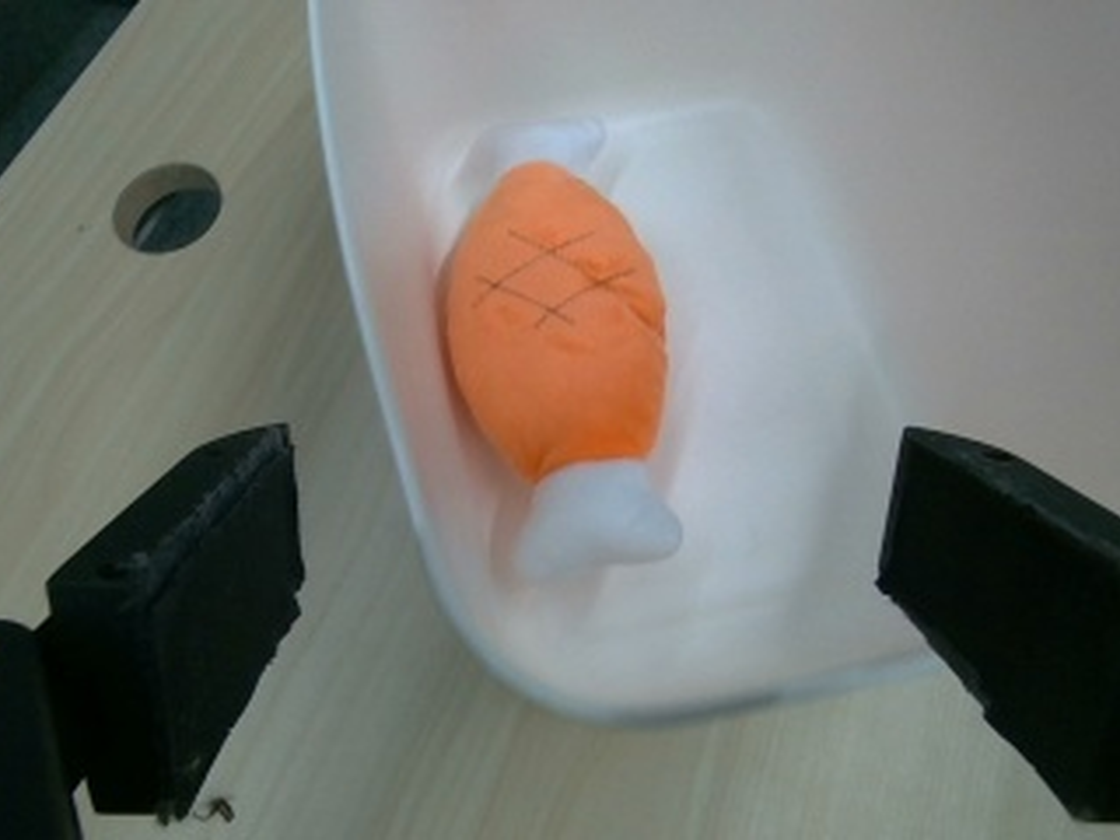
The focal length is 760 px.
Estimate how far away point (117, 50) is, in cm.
36.8
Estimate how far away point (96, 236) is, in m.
0.331
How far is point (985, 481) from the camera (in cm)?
8.1
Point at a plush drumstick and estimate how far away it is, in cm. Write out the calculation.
Position in the image: (558, 358)
Opposite edges: (535, 162), (586, 564)
Span in the image = sqrt((586 - 535)**2 + (564 - 162)**2) = 405 px
Real span ~ 13.6 cm
Depth = focal length * real span / span in the image = 760 * 13.6 / 405 = 25.5 cm
